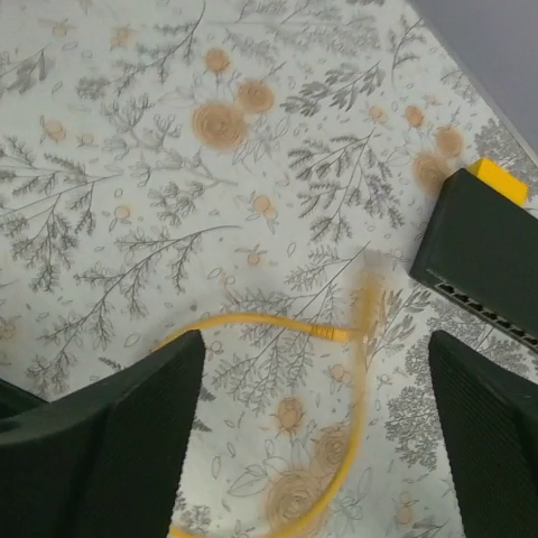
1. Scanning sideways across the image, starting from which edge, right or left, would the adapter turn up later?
Left.
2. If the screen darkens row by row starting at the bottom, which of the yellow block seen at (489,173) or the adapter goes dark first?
The adapter.
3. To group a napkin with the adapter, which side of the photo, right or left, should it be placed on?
Right.
